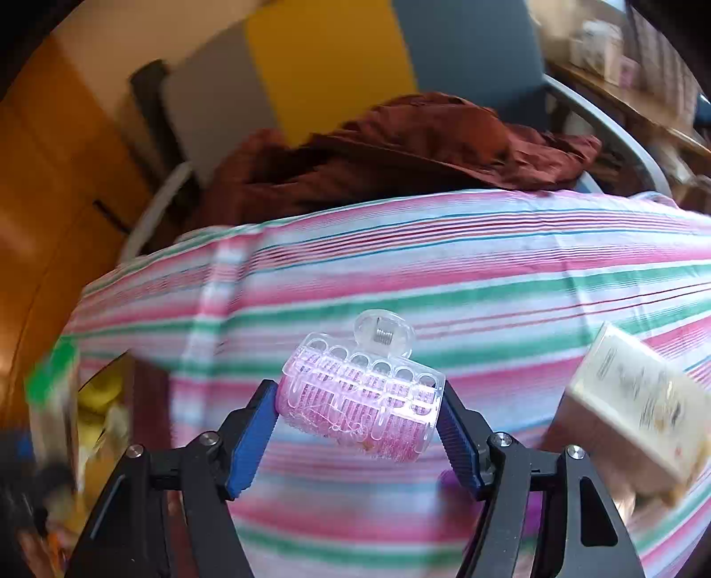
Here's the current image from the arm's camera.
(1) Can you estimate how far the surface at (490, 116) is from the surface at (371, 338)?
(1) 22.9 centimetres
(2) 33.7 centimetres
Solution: (2) 33.7 centimetres
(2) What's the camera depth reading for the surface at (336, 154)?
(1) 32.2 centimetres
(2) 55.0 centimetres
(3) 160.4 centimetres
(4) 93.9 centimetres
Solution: (1) 32.2 centimetres
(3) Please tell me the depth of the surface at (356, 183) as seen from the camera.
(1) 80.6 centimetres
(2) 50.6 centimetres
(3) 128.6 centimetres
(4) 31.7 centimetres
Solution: (4) 31.7 centimetres
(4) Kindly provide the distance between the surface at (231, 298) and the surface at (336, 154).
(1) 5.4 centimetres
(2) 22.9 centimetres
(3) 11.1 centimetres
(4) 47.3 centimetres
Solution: (2) 22.9 centimetres
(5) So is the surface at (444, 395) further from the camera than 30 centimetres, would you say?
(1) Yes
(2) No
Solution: (2) No
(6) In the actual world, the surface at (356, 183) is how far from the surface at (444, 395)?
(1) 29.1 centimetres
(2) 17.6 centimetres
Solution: (1) 29.1 centimetres
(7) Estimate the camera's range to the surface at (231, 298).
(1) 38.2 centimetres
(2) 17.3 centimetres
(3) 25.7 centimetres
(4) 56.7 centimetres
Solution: (3) 25.7 centimetres
